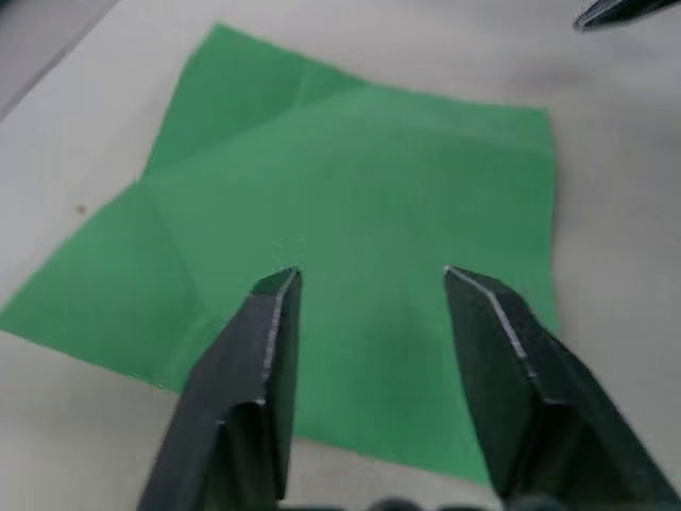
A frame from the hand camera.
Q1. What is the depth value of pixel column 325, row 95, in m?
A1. 0.211

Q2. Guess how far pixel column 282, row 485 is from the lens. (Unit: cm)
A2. 6.7

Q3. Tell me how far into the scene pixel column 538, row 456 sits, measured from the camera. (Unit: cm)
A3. 6.2

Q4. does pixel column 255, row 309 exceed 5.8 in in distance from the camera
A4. No

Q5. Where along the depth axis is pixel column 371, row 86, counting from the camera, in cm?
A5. 21.4

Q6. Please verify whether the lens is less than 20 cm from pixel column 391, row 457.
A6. Yes

